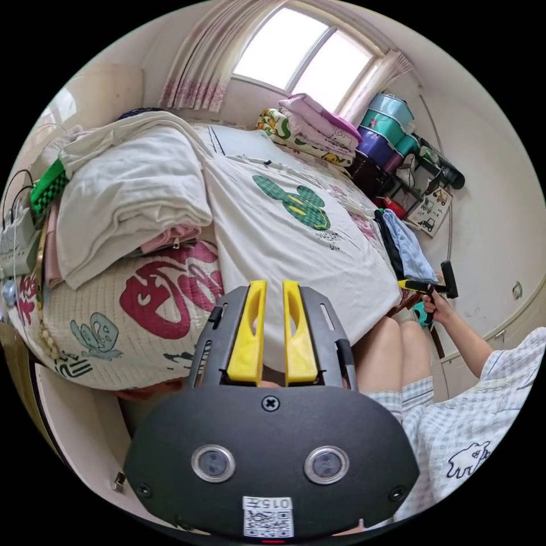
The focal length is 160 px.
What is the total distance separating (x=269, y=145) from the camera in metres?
1.01

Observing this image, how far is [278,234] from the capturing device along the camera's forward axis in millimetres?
388

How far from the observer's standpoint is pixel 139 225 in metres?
0.16

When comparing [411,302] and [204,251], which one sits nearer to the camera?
[204,251]

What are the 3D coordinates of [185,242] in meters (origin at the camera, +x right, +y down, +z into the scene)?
(-0.179, -0.075, 0.291)

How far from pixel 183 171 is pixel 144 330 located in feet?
0.84

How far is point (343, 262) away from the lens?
44.7 cm

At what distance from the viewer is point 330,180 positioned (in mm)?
1060

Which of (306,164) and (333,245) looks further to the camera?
(306,164)

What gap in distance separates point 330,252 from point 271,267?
0.21 meters

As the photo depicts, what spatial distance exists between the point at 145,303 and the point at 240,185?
368 mm

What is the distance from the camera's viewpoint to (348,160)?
4.711 ft

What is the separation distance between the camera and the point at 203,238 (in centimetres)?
32.2

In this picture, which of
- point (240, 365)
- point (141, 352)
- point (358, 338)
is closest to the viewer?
point (240, 365)

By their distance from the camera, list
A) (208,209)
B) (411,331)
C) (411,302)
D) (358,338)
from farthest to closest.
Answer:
(411,302) > (411,331) > (358,338) > (208,209)

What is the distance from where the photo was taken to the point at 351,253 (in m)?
0.50

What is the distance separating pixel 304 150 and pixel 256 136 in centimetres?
49.6

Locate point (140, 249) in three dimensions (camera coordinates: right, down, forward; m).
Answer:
(-0.232, -0.051, 0.217)

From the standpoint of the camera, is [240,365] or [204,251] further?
[204,251]

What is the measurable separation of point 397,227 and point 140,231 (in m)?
1.04

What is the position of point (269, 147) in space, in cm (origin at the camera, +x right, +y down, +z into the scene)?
(-3.3, -98.2, 96.0)

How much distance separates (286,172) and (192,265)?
69.7 cm

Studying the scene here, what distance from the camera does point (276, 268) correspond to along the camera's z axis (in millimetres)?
326
